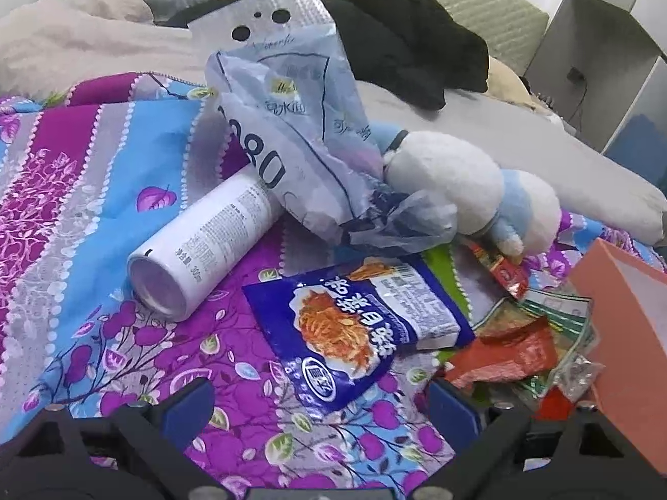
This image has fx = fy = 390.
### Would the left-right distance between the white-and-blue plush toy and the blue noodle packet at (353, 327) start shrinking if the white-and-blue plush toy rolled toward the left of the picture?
Yes.

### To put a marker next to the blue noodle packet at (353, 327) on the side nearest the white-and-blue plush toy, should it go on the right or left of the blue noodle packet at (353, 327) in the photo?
Right.

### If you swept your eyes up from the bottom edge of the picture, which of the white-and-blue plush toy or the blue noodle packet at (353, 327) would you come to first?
The blue noodle packet.

